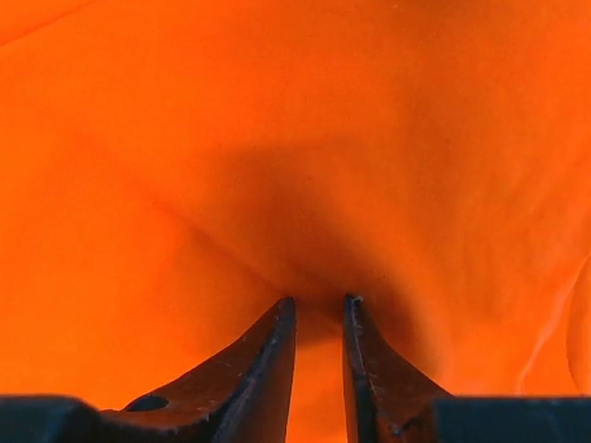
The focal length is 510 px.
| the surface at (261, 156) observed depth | 0.127 m. |
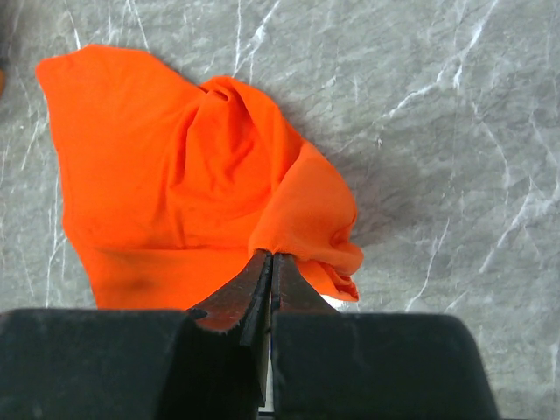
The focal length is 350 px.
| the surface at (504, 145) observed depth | 0.312 m. |
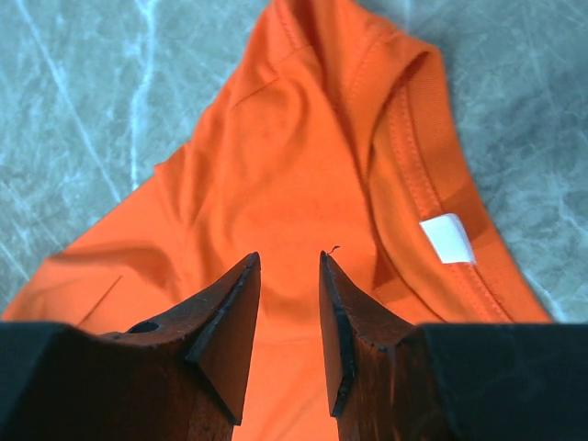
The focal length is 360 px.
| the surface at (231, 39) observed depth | 0.214 m. |
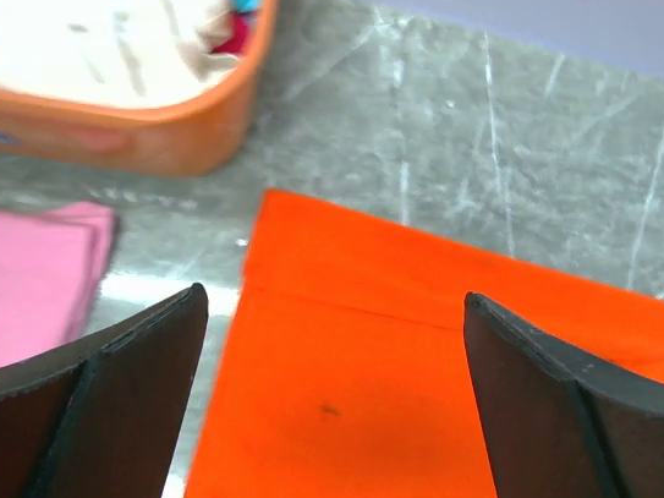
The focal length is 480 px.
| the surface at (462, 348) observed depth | 0.433 m. |
